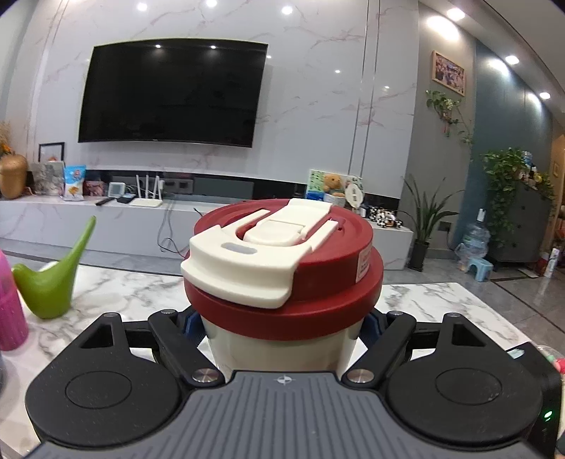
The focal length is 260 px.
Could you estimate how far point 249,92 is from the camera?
138.1cm

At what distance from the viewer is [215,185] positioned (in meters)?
1.62

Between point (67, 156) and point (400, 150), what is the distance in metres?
2.41

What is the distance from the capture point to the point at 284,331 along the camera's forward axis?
8.1 cm

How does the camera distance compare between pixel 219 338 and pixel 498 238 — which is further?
pixel 498 238

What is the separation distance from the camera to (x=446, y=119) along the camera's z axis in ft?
5.68

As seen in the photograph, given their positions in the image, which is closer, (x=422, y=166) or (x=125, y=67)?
(x=125, y=67)

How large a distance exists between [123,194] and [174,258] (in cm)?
56.1

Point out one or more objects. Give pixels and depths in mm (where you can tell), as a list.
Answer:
- pink bottle (11, 311)
- red lid (332, 278): 84 mm
- green watering can (53, 278)
- cream tumbler (282, 346): 86 mm

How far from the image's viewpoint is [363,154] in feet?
5.63

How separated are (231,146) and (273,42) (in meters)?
0.76

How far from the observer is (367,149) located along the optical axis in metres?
1.71

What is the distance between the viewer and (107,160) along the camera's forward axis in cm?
140.3

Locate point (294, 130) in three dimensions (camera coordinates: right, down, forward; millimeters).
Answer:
(66, -675, 1587)

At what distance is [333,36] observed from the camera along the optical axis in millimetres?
1404

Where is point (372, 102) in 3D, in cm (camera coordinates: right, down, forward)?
(61.6, -93.1, 160.4)

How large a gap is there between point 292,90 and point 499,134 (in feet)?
7.05

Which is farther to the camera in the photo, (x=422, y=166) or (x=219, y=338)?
(x=422, y=166)
